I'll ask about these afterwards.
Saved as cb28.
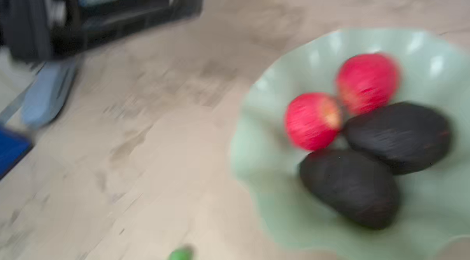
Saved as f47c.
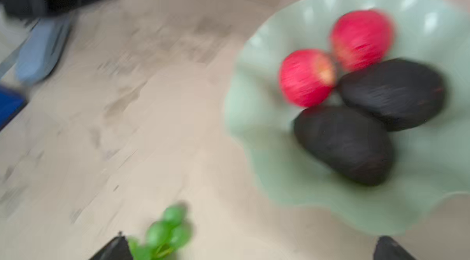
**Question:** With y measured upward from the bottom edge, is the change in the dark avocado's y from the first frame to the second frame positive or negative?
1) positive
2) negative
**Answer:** 1

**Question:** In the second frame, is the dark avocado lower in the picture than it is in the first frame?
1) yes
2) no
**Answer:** 2

